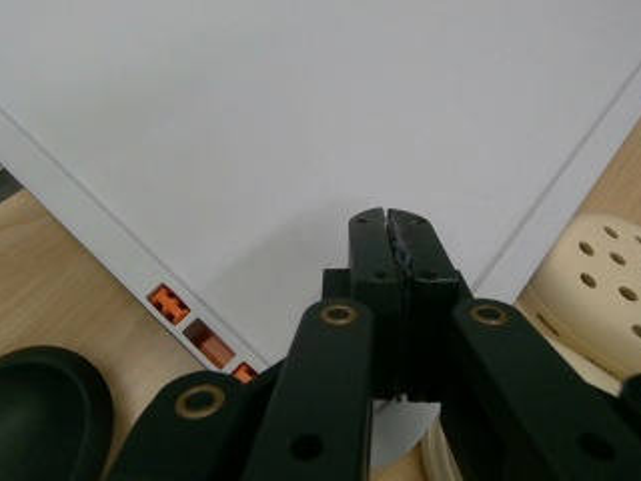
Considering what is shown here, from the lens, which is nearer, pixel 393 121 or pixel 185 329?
pixel 185 329

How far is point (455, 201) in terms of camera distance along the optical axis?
0.396 feet

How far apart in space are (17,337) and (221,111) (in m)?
0.220

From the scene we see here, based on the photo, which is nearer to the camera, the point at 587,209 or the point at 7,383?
the point at 7,383

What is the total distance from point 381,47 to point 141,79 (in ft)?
0.249

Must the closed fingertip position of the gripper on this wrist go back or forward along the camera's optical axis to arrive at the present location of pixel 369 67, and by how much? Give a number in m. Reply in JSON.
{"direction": "forward", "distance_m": 0.028}

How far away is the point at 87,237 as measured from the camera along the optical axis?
107 mm

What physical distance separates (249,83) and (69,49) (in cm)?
5.4

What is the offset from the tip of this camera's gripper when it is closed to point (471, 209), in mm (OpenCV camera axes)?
(27, -11, 9)

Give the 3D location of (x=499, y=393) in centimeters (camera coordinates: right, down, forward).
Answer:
(2.3, 2.0, 5.4)

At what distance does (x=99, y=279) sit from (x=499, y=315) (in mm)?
268

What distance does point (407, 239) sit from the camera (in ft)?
0.284

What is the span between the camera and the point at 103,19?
0.139 meters

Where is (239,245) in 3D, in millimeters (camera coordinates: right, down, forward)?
(-20, 1, 111)

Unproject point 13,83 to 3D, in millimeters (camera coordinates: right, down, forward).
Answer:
(-86, -44, 126)

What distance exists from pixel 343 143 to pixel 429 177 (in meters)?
0.027

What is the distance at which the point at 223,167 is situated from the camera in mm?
120

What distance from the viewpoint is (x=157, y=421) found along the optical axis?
0.055m

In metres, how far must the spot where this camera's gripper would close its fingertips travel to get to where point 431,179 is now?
0.028

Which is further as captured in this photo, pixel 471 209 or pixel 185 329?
pixel 471 209

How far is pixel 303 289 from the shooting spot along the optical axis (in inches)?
4.22

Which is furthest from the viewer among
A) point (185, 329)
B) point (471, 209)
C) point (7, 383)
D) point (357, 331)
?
point (7, 383)

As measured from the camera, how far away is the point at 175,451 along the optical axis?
0.050 metres

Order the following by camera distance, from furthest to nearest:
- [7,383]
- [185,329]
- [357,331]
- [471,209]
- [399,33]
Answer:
[7,383] → [399,33] → [471,209] → [185,329] → [357,331]

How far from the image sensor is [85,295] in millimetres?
274

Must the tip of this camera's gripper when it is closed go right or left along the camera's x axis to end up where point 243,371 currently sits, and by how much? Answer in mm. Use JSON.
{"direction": "left", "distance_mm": 32}

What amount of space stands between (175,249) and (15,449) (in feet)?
0.605
